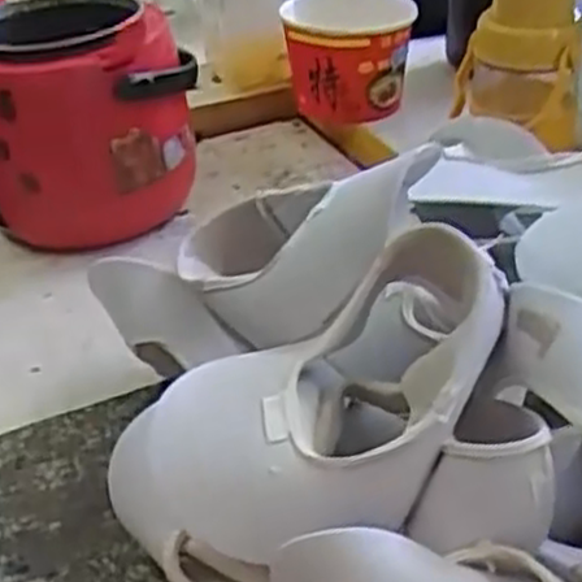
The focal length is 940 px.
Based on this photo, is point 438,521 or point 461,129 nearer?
point 438,521

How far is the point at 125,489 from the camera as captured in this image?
0.431m

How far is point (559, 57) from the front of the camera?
659mm

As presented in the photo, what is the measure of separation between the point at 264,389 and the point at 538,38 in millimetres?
384

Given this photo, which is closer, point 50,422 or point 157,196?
point 50,422

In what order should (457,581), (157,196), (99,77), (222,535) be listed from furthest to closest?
(157,196) → (99,77) → (222,535) → (457,581)

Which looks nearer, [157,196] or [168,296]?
[168,296]

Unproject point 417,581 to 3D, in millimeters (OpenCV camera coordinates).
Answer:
(48, 110, 350)

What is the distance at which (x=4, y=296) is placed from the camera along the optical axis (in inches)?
28.08

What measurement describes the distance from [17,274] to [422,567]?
1.585ft

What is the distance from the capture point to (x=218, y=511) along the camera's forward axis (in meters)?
0.396

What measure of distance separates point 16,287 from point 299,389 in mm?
367

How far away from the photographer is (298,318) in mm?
485

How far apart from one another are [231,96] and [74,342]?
1.186 ft

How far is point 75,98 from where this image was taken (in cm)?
67.8

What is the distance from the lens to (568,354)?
366 millimetres

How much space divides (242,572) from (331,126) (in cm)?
52.9

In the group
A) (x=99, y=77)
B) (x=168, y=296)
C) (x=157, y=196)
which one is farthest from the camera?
(x=157, y=196)

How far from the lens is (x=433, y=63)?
949 millimetres

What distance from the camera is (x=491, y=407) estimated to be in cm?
39.3

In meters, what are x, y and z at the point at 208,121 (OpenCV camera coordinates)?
(-0.078, -0.160, 0.908)

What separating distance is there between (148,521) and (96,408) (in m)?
0.158

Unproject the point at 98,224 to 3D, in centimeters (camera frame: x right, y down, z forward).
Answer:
(-15.0, -5.2, 73.8)
